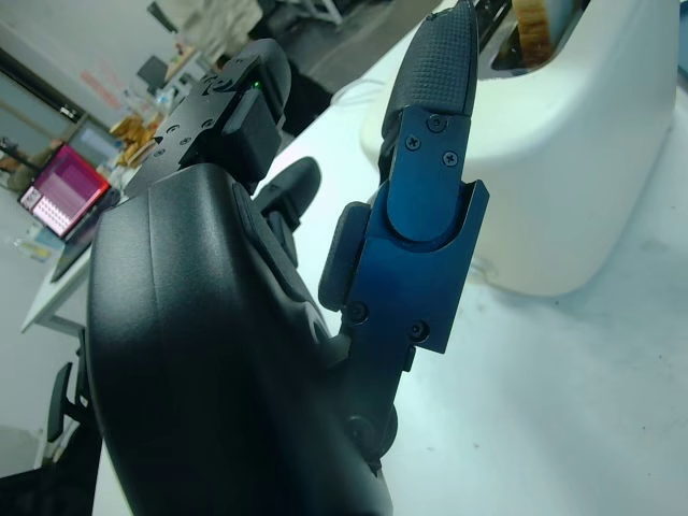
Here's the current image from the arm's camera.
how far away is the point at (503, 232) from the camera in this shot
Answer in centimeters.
It's roughly 17.8 cm from the lens.

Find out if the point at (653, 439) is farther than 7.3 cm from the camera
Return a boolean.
true

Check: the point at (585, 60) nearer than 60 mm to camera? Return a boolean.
false

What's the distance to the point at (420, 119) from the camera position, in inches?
3.1 in, roughly.

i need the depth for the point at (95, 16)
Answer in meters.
I'd say 3.017 m.

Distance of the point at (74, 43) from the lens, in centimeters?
Around 314.8 cm.

